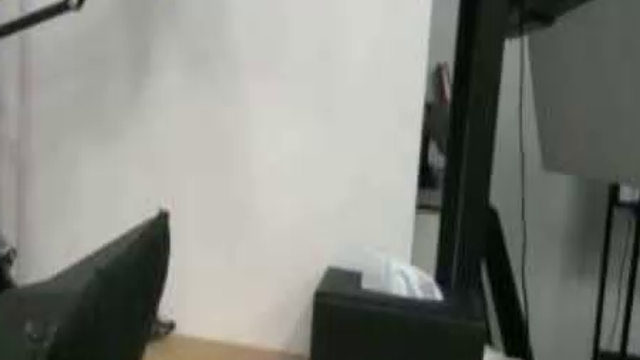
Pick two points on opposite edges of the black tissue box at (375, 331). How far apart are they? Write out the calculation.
True span ~ 19.4 cm
Opposite edges: (313, 316), (482, 357)
Span in the image = sqrt((482 - 313)**2 + (357 - 316)**2) = 174 px
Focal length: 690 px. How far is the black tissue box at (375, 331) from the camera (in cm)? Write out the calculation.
Depth = focal length * true span / span in the image = 690 * 19.4 / 174 = 76.9 cm
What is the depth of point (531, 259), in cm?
299.7
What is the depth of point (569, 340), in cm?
301.8
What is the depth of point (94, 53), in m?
0.902
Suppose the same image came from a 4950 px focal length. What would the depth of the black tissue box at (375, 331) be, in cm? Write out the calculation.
Depth = focal length * true span / span in the image = 4950 * 19.4 / 174 = 551.9 cm
